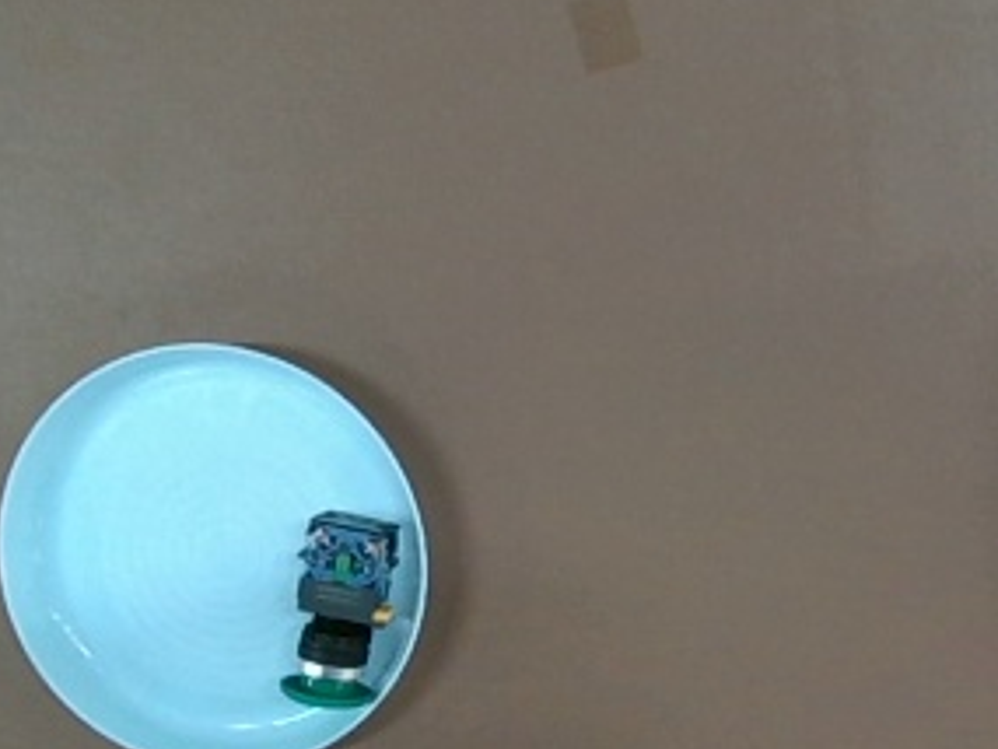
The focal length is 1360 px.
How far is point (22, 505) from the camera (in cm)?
57.5
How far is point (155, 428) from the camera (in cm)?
58.0
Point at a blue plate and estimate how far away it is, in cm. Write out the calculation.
Location: (169, 481)
Edges: (16, 459), (407, 655)
Apparent span = √((407 − 16)² + (655 − 459)²) = 437 px
Physical span ≈ 18.5 cm
Distance from the camera = focal length × physical span / apparent span = 1360 × 18.5 / 437 = 57.6 cm
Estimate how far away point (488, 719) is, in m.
0.59
